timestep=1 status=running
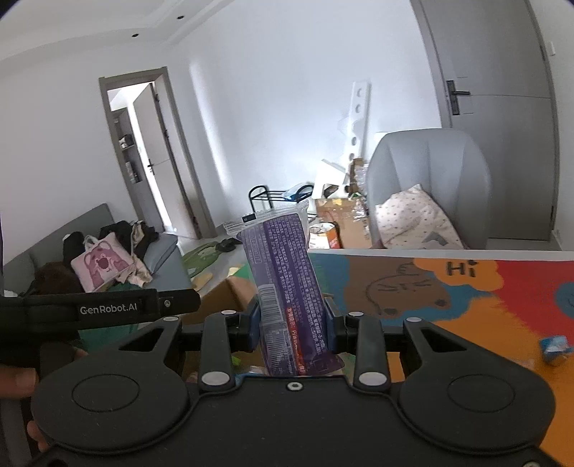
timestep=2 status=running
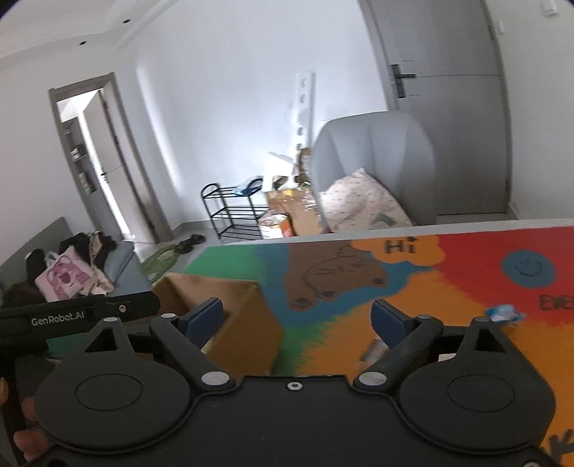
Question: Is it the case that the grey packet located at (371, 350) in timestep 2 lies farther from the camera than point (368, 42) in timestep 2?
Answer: no

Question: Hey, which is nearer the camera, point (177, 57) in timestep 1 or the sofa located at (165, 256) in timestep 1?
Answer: The sofa located at (165, 256) in timestep 1 is nearer.

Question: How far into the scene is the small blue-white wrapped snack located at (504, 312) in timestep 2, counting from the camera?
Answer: About 0.21 m from the camera.

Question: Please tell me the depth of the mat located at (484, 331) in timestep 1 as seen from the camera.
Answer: Depth: 0.26 m.

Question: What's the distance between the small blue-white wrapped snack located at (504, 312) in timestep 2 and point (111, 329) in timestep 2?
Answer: roughly 0.32 m

